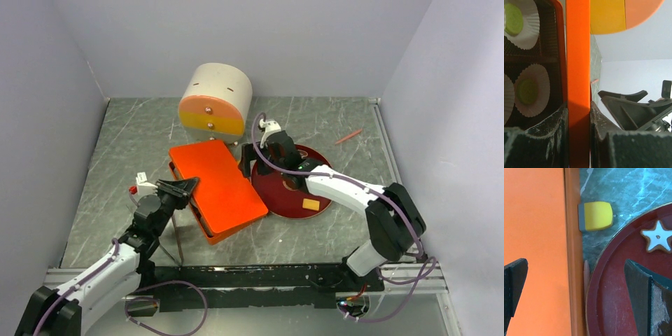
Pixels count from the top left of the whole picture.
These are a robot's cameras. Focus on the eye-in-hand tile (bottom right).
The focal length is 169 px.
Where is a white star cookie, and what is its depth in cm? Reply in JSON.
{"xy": [658, 235], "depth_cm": 23.4}
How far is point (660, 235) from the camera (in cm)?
23.3
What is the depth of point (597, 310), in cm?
25.9
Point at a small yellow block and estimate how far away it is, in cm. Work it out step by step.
Pixel: (596, 215)
Opposite edges: (594, 201), (596, 230)
Apparent size = sqrt((596 - 594)^2 + (230 - 201)^2) = 29 px
Physical size ≈ 4.4 cm
Distance = focal length * physical size / apparent size = 169 * 4.4 / 29 = 25.6 cm
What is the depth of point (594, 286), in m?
0.259
